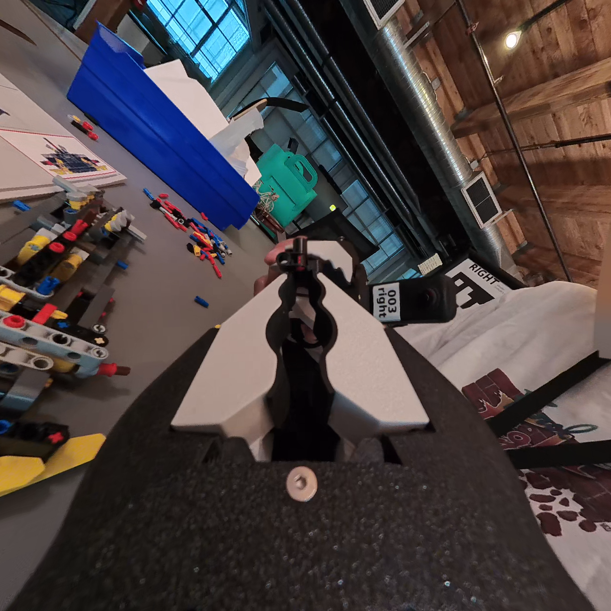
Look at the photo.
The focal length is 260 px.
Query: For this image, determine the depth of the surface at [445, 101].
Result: 3543 mm.
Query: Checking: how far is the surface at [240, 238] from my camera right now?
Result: 581 mm.
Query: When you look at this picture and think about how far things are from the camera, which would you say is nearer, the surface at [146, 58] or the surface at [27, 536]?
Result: The surface at [27, 536].
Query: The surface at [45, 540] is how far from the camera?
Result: 93 mm.
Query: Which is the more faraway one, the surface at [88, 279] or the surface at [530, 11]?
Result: The surface at [530, 11].
